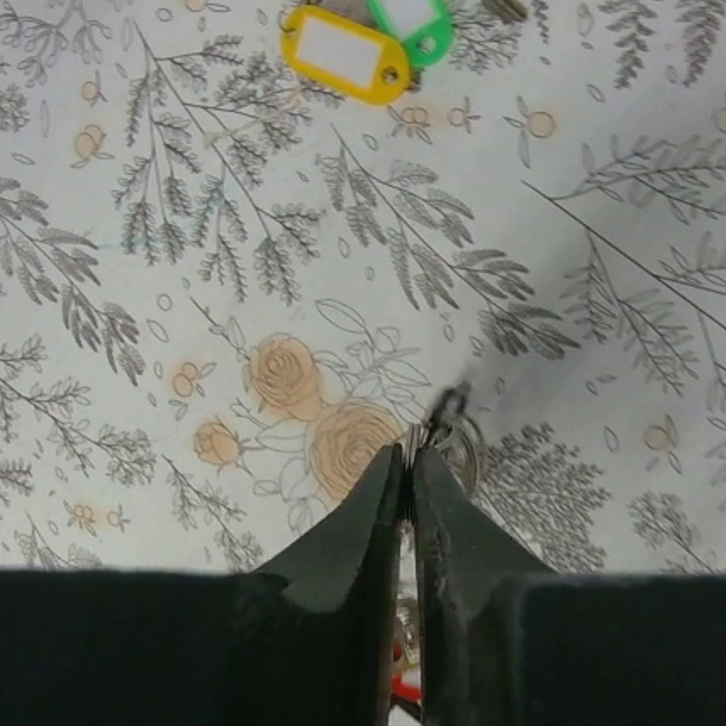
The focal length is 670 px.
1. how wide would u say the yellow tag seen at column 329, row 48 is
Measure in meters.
Approximately 0.021 m
